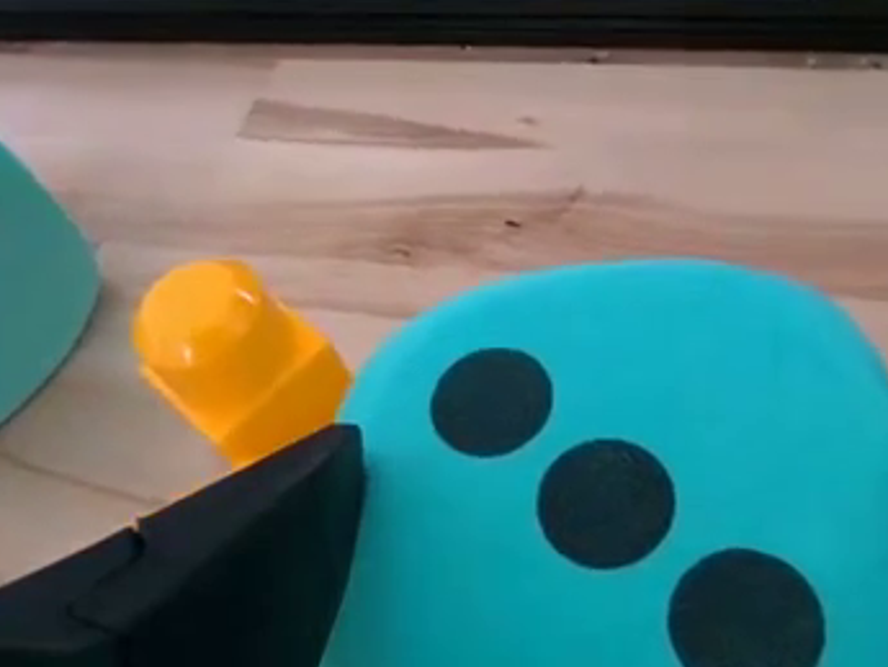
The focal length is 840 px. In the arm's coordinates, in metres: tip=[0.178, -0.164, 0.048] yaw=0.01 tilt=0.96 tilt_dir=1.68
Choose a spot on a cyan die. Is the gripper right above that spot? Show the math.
Cyan die: pixel (626, 508)
Where the gripper would land: (641, 461)
Gap right in the picture ≈ -0.001 m
Gap up in the picture ≈ -0.010 m
Picture right, in the arm's axes = (cos(yaw), sin(yaw)) = (cos(0.01), sin(0.01)) = (1.000, 0.010)
Picture up, in the arm's axes = (-sin(yaw), cos(yaw)) = (-0.010, 1.000)
Move = gap right × picture right + gap up × picture up = -0.001 × (1.000, 0.010) + (-0.010) × (-0.010, 1.000) = (-0.001, -0.010) m
Target = tip + move = (0.178, -0.164) + (-0.001, -0.010) = (0.177, -0.174) m
Distance to move = √((-0.001)² + (-0.010)²) = 0.010 m
Lined up (within 0.02 m)? 0.010 < 0.02, so yes
